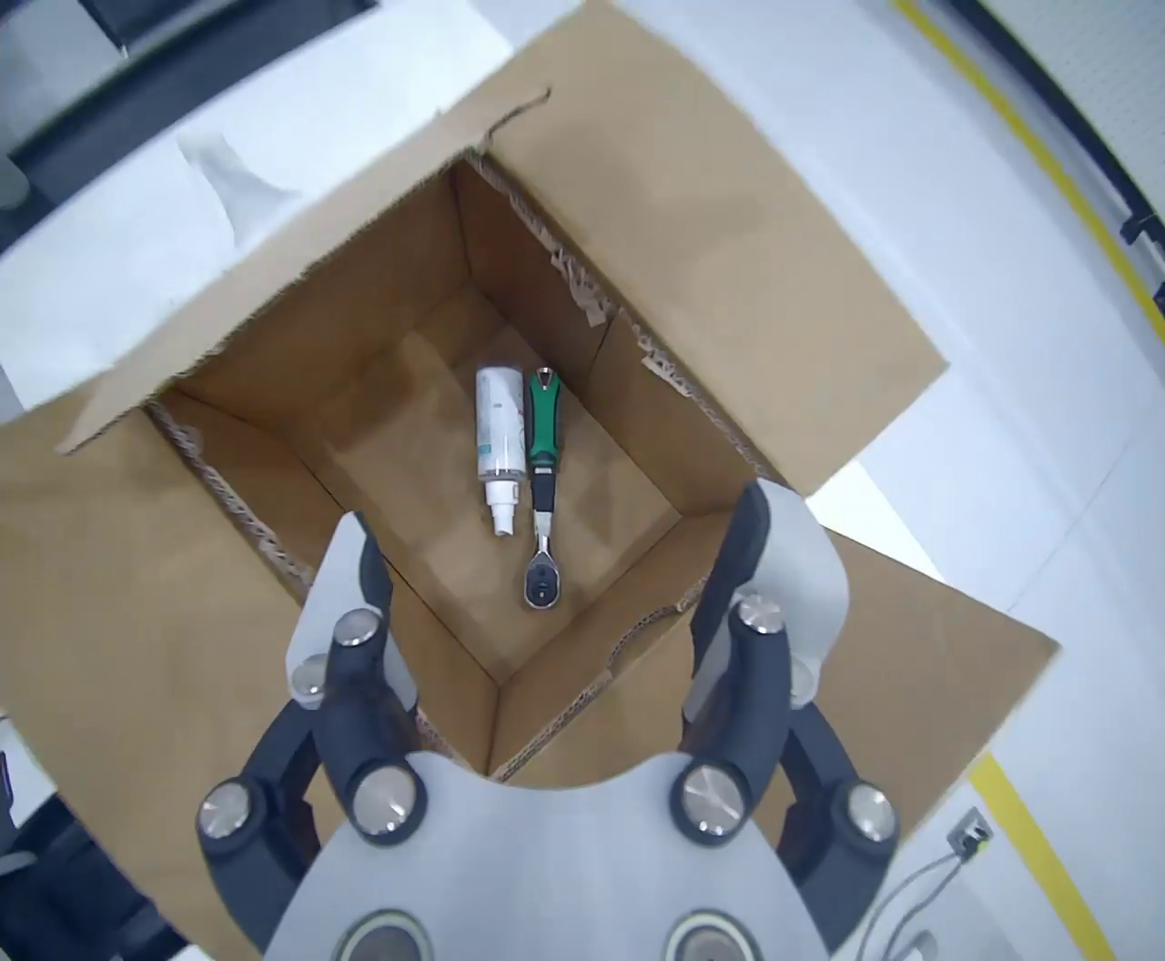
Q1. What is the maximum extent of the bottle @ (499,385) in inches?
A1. ~5.3 inches

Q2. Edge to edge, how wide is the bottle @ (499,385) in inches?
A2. ~1.5 inches

